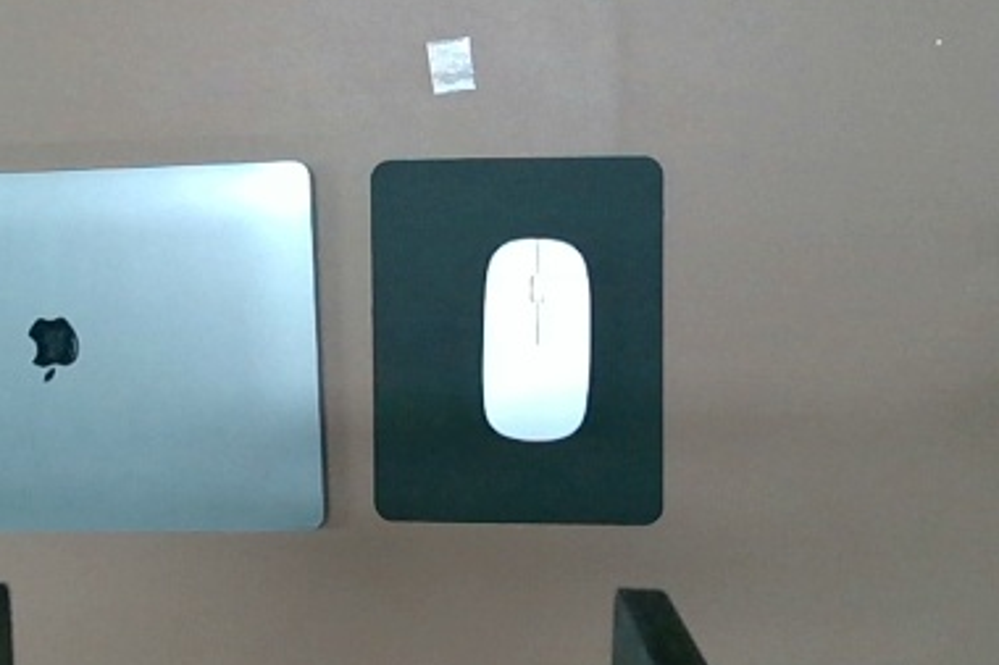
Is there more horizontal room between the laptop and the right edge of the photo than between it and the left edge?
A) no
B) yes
B
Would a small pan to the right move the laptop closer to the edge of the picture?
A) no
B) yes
B
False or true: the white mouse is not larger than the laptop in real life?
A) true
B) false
A
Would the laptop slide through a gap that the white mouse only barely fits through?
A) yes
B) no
B
